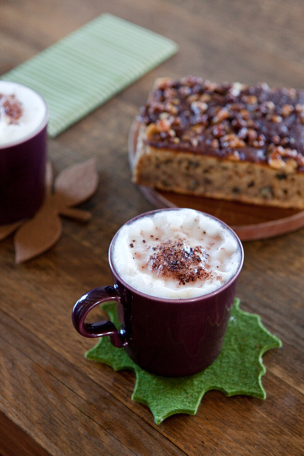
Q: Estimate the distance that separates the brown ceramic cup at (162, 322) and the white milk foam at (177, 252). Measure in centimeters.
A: about 4.4 cm
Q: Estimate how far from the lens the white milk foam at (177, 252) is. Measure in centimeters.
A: about 46.3 cm
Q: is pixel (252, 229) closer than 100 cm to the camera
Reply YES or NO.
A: YES
